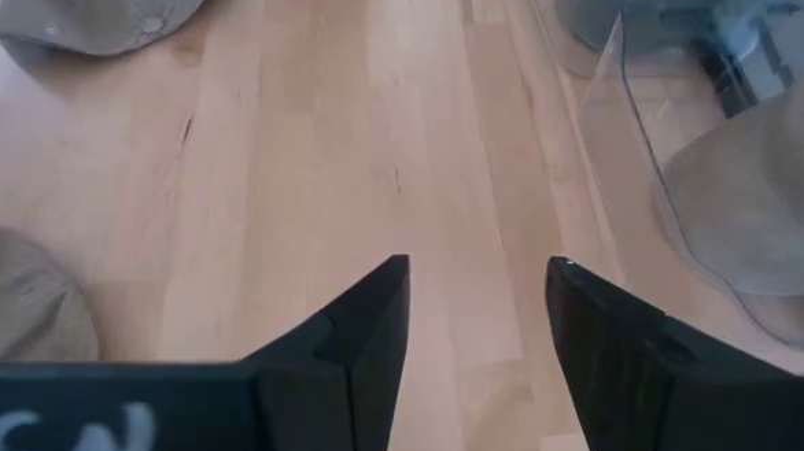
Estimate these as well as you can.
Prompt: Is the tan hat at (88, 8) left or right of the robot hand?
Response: Left.

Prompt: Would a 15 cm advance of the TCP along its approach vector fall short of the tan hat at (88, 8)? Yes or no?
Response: Yes.

